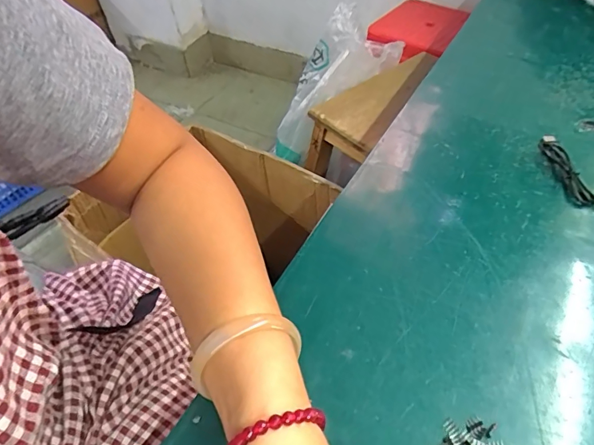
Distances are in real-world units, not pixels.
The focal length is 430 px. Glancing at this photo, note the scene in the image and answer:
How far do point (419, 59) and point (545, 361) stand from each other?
86.9cm

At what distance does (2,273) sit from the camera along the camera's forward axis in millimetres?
223

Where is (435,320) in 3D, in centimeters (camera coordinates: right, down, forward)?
(10.2, 7.2, 30.2)

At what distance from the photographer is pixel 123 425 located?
346 millimetres

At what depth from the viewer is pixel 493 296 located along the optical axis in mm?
314

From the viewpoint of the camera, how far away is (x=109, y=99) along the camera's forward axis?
0.850 feet

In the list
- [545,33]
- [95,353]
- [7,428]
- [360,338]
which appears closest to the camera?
[7,428]

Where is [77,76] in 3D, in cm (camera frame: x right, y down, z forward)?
(-11.7, -7.8, 24.2)

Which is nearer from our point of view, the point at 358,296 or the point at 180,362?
the point at 358,296

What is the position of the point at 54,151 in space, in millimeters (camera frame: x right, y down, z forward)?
(-131, -39, 247)

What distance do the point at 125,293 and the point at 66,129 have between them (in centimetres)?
25.8

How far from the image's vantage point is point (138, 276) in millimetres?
509

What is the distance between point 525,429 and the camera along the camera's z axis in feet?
0.825

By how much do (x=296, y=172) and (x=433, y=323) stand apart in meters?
0.522

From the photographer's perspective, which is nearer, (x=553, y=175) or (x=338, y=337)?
(x=338, y=337)

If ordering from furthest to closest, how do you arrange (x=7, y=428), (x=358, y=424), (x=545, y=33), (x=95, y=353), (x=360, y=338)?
(x=545, y=33) > (x=95, y=353) > (x=360, y=338) > (x=358, y=424) > (x=7, y=428)

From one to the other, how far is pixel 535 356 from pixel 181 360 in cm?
30.9

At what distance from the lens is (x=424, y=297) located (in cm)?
31.4

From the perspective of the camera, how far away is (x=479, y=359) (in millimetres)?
280

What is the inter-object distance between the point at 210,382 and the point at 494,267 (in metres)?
0.236

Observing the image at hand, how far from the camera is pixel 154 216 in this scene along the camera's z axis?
0.986 ft

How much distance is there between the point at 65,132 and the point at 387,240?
0.238m

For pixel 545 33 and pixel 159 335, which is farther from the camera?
pixel 545 33
